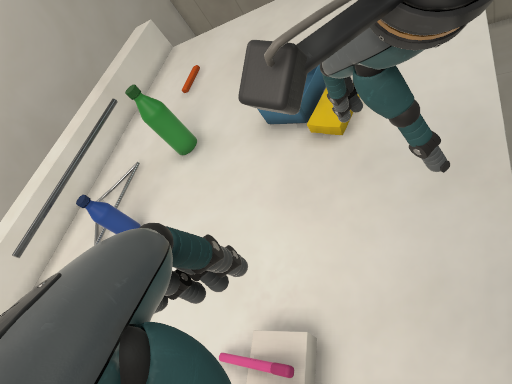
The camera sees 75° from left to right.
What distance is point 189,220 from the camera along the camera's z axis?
2.525 feet

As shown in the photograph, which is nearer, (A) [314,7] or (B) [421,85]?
(B) [421,85]

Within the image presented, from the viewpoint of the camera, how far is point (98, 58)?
65.50 inches

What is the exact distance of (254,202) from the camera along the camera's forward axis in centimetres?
69.4

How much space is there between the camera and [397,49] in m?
0.196

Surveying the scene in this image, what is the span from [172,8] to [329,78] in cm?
219.5

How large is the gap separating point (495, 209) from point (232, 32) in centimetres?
108.5

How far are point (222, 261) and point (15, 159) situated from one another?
1.482 meters

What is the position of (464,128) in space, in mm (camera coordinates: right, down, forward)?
(336, -102, 541)

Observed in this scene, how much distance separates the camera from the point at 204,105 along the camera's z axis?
1042 millimetres

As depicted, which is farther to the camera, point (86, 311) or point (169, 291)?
point (169, 291)

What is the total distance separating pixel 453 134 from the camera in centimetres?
54.6

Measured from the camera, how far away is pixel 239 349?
53.0cm

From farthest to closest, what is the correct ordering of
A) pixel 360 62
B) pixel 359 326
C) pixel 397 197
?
pixel 397 197 → pixel 359 326 → pixel 360 62

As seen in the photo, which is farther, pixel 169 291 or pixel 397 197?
pixel 397 197

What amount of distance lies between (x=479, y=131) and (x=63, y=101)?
1586 millimetres

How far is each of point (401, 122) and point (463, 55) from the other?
0.512 metres

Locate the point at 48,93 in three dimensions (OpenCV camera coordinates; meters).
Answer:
(-0.896, -0.426, 1.452)

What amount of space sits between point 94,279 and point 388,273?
0.457m

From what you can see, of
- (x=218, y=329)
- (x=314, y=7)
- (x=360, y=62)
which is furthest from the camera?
(x=314, y=7)

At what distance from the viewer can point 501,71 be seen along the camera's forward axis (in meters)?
1.578

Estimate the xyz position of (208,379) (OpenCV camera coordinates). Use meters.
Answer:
(-0.013, 0.052, 0.094)

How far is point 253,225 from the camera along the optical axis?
66.0cm
